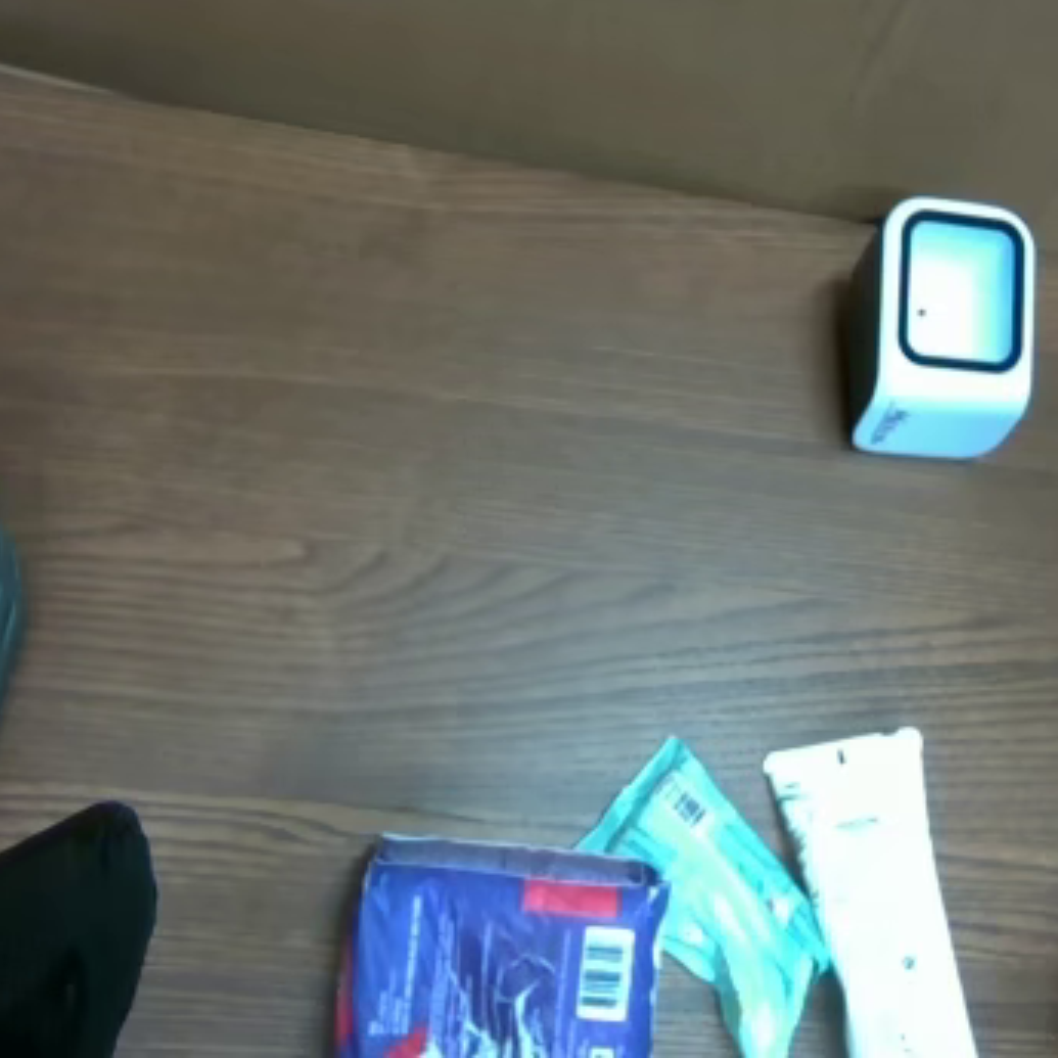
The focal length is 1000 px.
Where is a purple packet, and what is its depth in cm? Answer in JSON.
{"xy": [501, 964], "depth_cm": 37.8}
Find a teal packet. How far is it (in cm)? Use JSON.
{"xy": [746, 936], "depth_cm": 43.3}
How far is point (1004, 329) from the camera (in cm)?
53.7
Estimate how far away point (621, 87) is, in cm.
55.9
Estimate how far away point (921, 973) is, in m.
0.44
